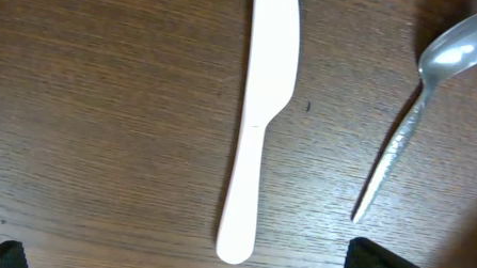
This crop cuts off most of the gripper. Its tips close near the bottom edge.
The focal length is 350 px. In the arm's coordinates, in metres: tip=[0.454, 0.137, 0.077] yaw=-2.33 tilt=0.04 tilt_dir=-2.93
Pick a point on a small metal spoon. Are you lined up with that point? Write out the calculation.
Small metal spoon: pixel (476, 38)
Going straight down, the gripper lands at: (181, 124)
Error right in the picture ~ 0.124 m
Error up in the picture ~ 0.044 m
Picture right, in the arm's axes = (cos(yaw), sin(yaw)) = (cos(-2.33), sin(-2.33)) = (-0.688, -0.725)
Picture up, in the arm's axes = (-sin(yaw), cos(yaw)) = (0.725, -0.688)
Move = error right * picture right + error up * picture up = 0.124 * (-0.688, -0.725) + 0.044 * (0.725, -0.688) = (-0.053, -0.120) m
Goal = tip + move = (0.454, 0.137) + (-0.053, -0.120) = (0.401, 0.017) m
Distance to move = sqrt((-0.053)**2 + (-0.120)**2) = 0.131 m
Lined up (within 0.02 m)? 0.131 >= 0.02, so no
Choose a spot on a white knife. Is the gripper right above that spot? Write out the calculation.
White knife: pixel (274, 44)
Going straight down, the gripper lands at: (181, 124)
Error right in the picture ~ 0.041 m
Error up in the picture ~ 0.040 m
Picture right, in the arm's axes = (cos(yaw), sin(yaw)) = (cos(-2.33), sin(-2.33)) = (-0.688, -0.725)
Picture up, in the arm's axes = (-sin(yaw), cos(yaw)) = (0.725, -0.688)
Move = error right * picture right + error up * picture up = 0.041 * (-0.688, -0.725) + 0.040 * (0.725, -0.688) = (0.001, -0.057) m
Goal = tip + move = (0.454, 0.137) + (0.001, -0.057) = (0.455, 0.080) m
Distance to move = sqrt(0.001**2 + (-0.057)**2) = 0.057 m
Lined up (within 0.02 m)? 0.057 >= 0.02, so no
